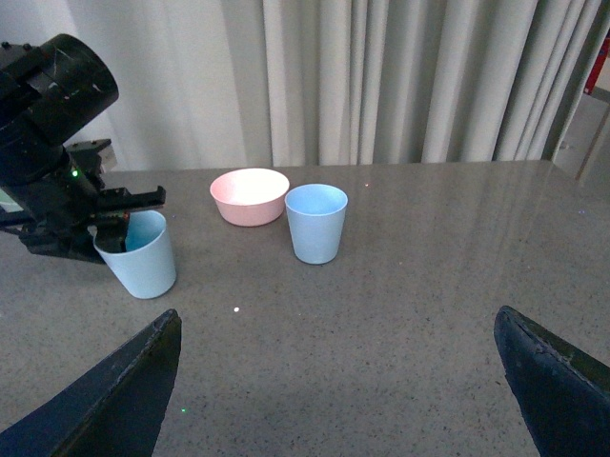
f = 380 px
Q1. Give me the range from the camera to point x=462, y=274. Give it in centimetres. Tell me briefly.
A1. The distance between the lens and point x=462, y=274 is 47.0 cm.

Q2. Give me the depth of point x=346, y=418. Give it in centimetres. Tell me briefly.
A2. Along the camera's viewing axis, point x=346, y=418 is 31.7 cm out.

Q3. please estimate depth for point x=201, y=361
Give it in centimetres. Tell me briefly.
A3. Point x=201, y=361 lies at roughly 36.5 cm from the camera.

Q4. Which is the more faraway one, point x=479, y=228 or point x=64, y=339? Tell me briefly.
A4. Measured from the camera, the farther of point x=479, y=228 and point x=64, y=339 is point x=479, y=228.

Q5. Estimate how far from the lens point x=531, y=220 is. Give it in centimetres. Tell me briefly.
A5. The estimated depth of point x=531, y=220 from the camera is 57.6 cm.

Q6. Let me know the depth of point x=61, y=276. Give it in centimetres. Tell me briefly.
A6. The camera sees point x=61, y=276 at a depth of 47.2 cm.

